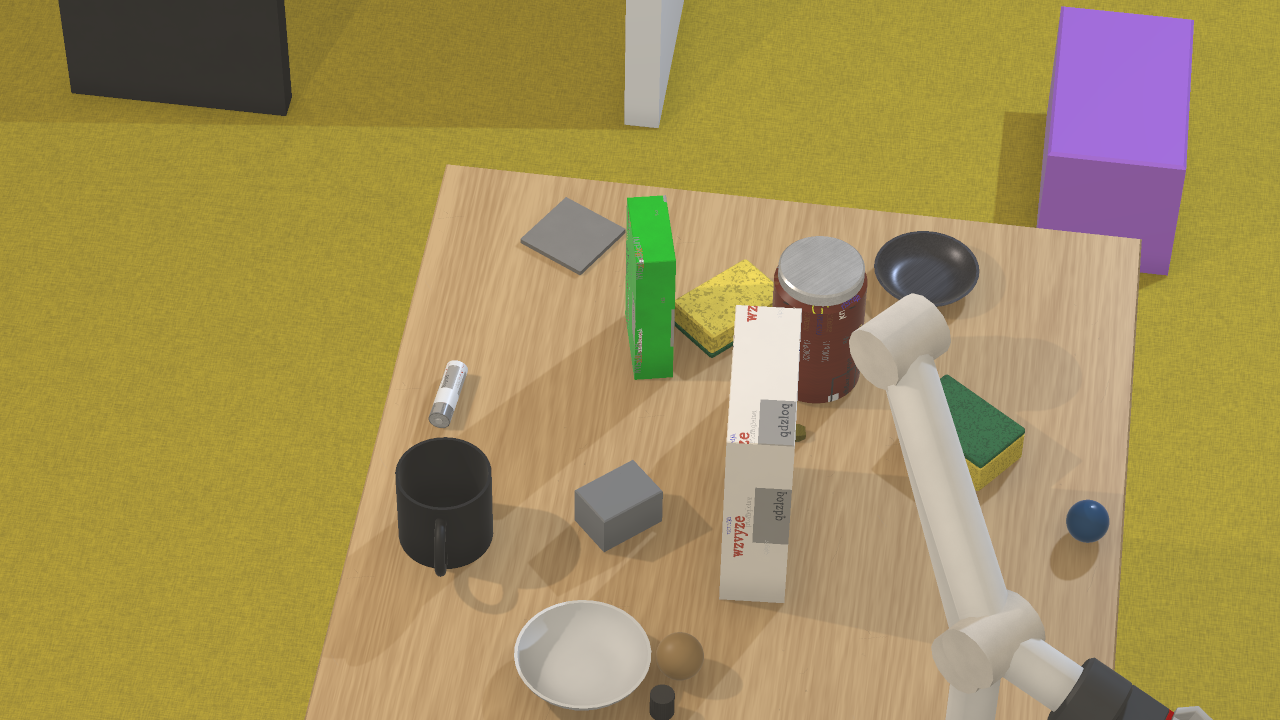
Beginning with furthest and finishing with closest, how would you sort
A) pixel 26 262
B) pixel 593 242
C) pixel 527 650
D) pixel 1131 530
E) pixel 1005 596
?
1. pixel 26 262
2. pixel 1131 530
3. pixel 593 242
4. pixel 527 650
5. pixel 1005 596

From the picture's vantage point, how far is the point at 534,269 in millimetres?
3508

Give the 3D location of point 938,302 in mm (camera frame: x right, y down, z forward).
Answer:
(292, -56, 3476)

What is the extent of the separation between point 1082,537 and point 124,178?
2008 millimetres

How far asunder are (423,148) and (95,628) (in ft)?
3.04

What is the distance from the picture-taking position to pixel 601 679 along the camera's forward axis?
3.16 meters

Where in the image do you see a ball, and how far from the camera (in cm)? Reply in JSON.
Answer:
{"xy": [1087, 521], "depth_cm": 325.1}

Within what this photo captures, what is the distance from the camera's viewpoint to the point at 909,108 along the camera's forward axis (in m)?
4.99

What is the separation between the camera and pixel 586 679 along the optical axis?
3.16 meters

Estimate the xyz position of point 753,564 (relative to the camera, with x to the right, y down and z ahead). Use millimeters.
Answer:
(102, 183, 3187)

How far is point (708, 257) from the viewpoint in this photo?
3523mm

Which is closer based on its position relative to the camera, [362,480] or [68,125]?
[362,480]

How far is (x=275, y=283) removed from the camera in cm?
474.6

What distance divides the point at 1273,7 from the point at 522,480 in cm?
218.7

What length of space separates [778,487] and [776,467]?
2.6 centimetres

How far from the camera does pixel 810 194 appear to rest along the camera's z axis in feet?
15.99

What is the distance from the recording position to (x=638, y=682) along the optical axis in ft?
10.26

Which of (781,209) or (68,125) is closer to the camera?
(781,209)

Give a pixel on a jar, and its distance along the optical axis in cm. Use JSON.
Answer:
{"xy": [826, 312], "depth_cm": 329.4}
